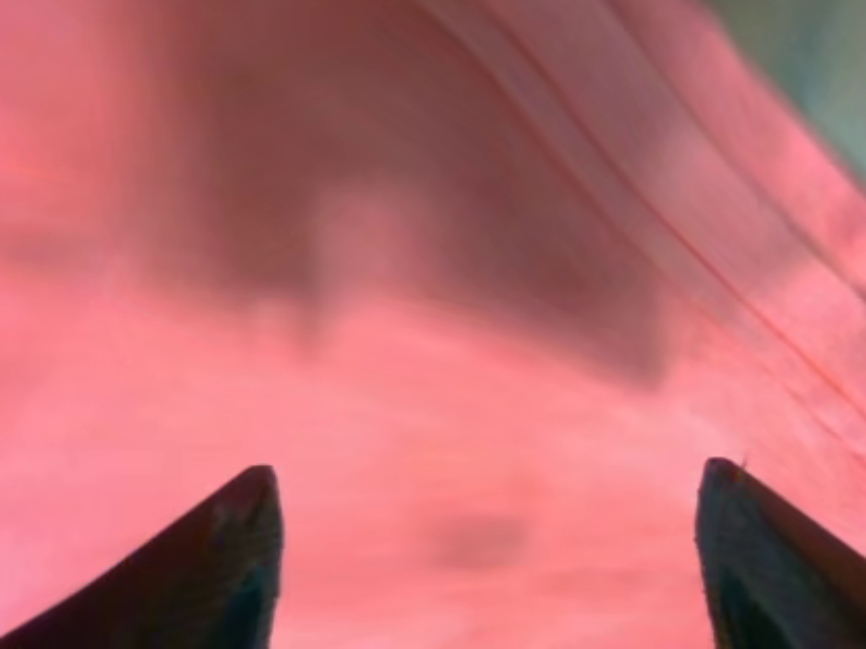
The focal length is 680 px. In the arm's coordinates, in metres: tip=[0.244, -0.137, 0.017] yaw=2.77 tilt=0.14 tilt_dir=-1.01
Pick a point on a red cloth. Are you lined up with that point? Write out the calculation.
Red cloth: at (330, 193)
Where the gripper would land: (504, 404)
Error right in the image ≈ -0.029 m
Error up in the image ≈ 0.038 m
Image right, in the arm's axes = (cos(yaw), sin(yaw)) = (cos(2.77), sin(2.77)) = (-0.932, 0.363)
Image up, in the arm's axes = (-sin(yaw), cos(yaw)) = (-0.363, -0.932)
Move = error right × image right + error up × image up = -0.029 × (-0.932, 0.363) + 0.038 × (-0.363, -0.932) = (0.013, -0.046) m
Target = tip + move = (0.244, -0.137) + (0.013, -0.046) = (0.257, -0.183) m
Distance to move = √(0.013² + (-0.046)²) = 0.048 m
Lined up (within 0.02 m)? 0.048 ≥ 0.02, so no
